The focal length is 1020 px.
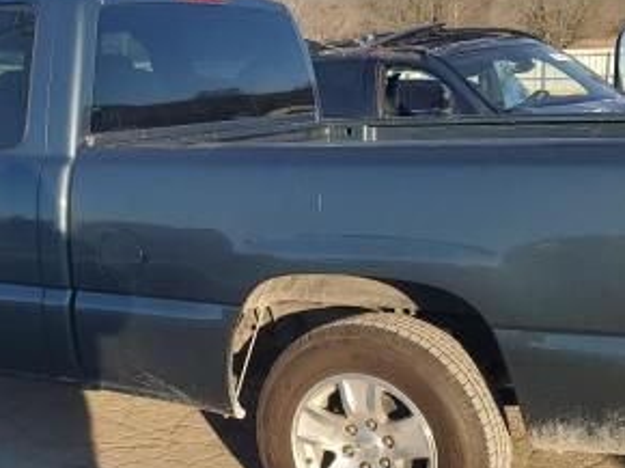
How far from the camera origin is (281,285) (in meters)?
3.45

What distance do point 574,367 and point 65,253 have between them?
1.85 m

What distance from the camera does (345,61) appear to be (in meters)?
7.64

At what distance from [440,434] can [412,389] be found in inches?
6.6

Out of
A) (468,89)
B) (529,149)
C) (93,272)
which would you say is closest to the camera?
(529,149)

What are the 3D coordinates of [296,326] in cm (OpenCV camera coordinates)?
(-6, 35, 383)

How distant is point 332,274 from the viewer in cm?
332

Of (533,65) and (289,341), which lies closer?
(289,341)

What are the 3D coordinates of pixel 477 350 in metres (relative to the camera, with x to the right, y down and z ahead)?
(0.56, 0.40, 3.48)

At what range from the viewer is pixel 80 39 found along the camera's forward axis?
3.88 meters

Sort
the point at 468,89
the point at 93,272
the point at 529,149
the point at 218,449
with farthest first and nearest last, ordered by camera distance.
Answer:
the point at 468,89 → the point at 218,449 → the point at 93,272 → the point at 529,149

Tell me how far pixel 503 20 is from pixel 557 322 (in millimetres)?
42145

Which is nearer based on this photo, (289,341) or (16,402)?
(289,341)

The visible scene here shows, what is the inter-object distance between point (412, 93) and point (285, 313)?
4199mm

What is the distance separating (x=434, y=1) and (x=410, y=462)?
133 ft

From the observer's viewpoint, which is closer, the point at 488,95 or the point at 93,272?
the point at 93,272

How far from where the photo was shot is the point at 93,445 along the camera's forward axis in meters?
4.45

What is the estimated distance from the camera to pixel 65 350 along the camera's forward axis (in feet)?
12.7

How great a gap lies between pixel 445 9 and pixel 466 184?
40734 millimetres

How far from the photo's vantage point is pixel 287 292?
3.44 meters

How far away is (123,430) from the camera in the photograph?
15.3 ft

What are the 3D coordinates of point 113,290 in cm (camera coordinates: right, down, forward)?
(-73, 21, 371)

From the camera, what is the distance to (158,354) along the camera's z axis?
367 cm
